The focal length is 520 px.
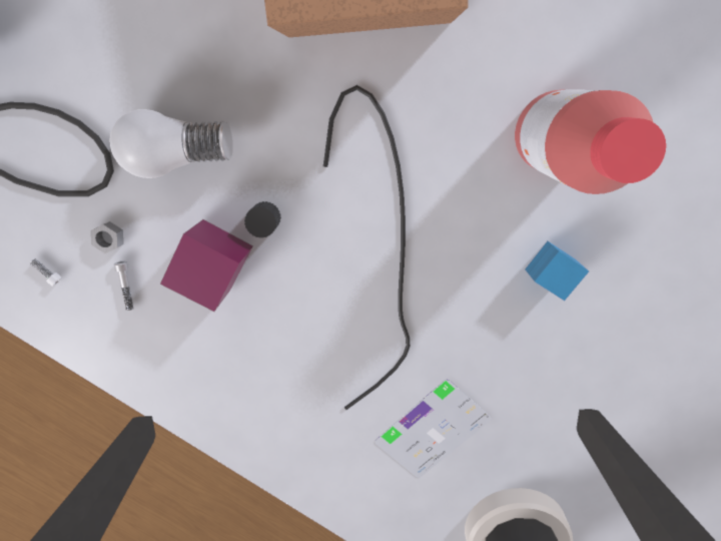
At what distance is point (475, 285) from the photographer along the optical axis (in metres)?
0.394

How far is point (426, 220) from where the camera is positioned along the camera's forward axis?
14.93 inches

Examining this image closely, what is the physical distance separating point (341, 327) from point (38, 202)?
0.243 m

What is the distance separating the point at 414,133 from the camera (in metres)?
0.359

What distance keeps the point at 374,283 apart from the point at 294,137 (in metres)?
0.121

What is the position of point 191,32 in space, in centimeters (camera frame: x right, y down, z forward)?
(-11.1, -15.6, 34.3)

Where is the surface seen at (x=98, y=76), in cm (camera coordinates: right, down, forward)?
(-17.7, -13.1, 35.4)

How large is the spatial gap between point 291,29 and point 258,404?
0.287 m

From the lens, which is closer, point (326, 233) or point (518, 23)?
point (518, 23)

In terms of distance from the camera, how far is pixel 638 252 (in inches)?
15.01

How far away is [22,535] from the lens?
167.9 centimetres

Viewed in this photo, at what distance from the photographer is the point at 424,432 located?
0.438m

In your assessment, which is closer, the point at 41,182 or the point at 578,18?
the point at 578,18

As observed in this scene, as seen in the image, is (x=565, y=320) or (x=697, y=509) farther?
(x=697, y=509)

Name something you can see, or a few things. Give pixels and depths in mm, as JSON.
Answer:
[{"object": "bulb", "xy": [166, 142], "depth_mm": 330}, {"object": "bottle", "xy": [590, 139], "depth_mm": 260}, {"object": "cap", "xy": [262, 219], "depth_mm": 364}, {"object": "nut", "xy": [100, 240], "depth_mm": 388}, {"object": "cube", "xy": [205, 264], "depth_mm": 352}, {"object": "bolt", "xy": [124, 284], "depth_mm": 396}]

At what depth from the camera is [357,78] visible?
34.9 centimetres

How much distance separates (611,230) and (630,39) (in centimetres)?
12.7

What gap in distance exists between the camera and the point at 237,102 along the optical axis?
0.357 metres
